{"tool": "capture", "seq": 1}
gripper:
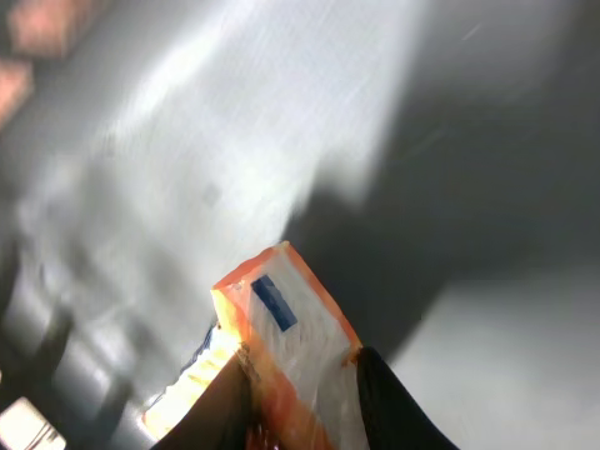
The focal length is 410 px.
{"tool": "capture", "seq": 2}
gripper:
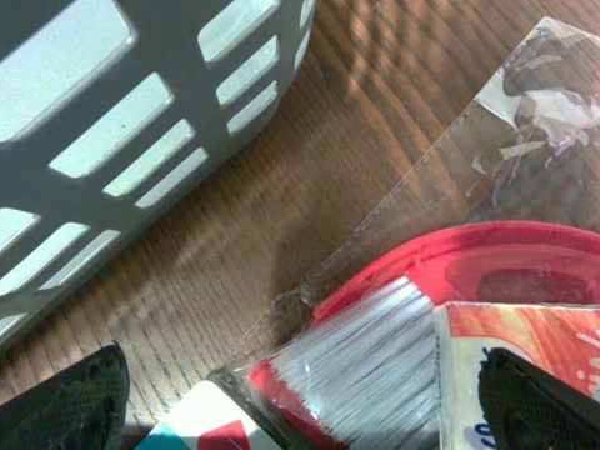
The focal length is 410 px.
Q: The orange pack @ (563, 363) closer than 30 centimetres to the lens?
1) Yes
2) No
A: 1
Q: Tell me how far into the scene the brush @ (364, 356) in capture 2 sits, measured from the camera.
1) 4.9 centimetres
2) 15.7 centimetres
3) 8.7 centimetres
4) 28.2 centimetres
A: 2
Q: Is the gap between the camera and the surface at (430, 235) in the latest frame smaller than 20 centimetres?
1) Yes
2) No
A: 1
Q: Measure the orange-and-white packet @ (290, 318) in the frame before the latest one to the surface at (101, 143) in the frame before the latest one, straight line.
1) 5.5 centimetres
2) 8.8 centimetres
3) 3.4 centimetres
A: 2
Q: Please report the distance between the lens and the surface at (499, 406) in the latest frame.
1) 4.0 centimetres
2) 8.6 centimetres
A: 2
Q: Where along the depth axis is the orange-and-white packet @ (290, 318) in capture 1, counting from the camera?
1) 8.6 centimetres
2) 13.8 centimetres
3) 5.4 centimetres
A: 1
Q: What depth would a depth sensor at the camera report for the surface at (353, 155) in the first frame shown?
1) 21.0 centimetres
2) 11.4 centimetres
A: 2
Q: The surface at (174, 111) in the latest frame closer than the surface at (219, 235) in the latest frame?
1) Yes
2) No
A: 1
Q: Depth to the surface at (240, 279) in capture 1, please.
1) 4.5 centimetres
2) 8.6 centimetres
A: 2
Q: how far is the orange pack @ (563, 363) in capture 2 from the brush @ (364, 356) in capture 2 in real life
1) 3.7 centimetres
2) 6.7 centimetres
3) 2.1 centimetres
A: 2
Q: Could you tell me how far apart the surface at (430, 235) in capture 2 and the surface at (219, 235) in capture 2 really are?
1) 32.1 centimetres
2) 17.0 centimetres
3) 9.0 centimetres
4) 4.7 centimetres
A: 3
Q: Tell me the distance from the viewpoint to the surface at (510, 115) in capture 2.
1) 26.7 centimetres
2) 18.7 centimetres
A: 2
